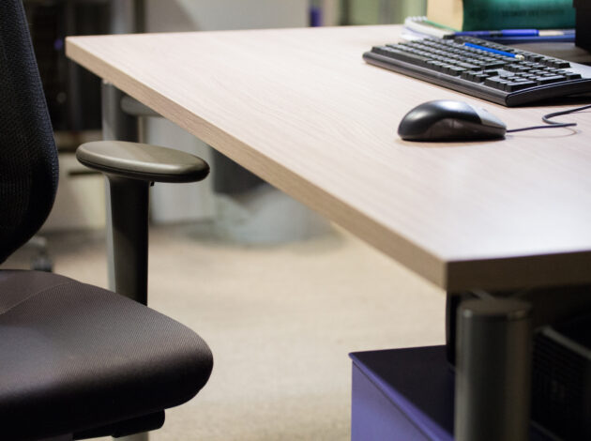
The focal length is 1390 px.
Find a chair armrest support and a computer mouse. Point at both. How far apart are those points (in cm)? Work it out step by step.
Chair armrest support: at (134, 199), depth ≈ 189.8 cm
Computer mouse: at (449, 122), depth ≈ 160.8 cm
Difference in the image plane ≈ 40.6 cm
Depth difference = 189.8 - 160.8 = 29.0 cm
Distance = √(difference in the image plane² + depth difference²) = √(40.6² + 29.0²) = 49.9 cm
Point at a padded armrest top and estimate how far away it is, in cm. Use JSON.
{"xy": [142, 161], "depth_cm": 184.3}
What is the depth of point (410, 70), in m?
2.035
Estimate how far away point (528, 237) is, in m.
1.320
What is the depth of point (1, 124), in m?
1.860
